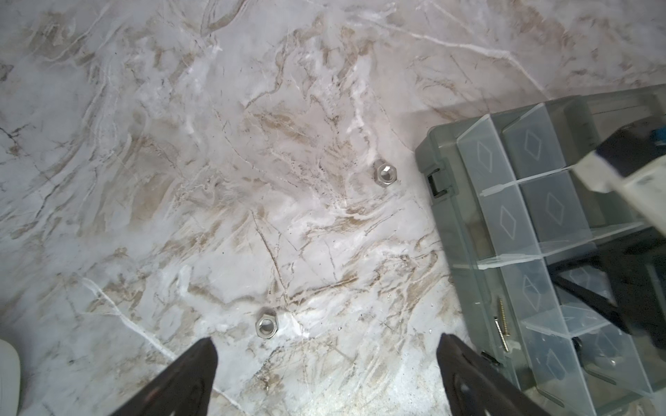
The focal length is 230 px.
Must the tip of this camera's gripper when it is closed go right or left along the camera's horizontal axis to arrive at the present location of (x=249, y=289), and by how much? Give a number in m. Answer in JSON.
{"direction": "left", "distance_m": 0.085}

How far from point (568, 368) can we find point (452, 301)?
0.111m

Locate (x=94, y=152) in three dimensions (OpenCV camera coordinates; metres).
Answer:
(-0.260, -0.070, 0.260)

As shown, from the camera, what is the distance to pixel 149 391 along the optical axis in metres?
0.067

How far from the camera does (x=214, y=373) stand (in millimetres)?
95

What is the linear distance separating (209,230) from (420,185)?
0.827 ft

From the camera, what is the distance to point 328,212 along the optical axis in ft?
0.899

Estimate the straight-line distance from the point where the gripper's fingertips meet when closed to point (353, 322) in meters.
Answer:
0.176

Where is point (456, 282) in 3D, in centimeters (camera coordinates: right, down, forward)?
(14.9, 6.9, 27.2)

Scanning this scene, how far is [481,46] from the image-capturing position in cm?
32.8

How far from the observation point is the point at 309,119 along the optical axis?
0.289m

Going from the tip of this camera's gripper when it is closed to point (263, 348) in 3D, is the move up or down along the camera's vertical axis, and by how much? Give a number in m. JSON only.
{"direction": "down", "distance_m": 0.076}

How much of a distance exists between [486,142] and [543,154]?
0.072 m

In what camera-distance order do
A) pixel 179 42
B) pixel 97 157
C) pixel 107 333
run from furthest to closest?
pixel 179 42
pixel 97 157
pixel 107 333

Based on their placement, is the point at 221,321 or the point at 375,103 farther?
the point at 375,103

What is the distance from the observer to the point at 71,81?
26.8cm

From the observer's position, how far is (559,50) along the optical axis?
1.115 feet

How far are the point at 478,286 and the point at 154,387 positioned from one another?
0.283 metres

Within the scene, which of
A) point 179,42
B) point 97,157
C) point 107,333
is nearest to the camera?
point 107,333

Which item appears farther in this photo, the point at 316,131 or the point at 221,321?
the point at 316,131

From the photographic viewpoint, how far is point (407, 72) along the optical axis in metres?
0.311

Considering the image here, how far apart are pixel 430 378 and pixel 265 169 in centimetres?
28.7

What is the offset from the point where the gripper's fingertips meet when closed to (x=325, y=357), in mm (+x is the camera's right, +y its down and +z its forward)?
(-3, 87, 157)

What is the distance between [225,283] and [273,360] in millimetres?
91

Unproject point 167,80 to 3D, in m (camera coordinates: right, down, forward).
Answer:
(-0.192, -0.154, 0.279)

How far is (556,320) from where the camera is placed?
9.05 inches
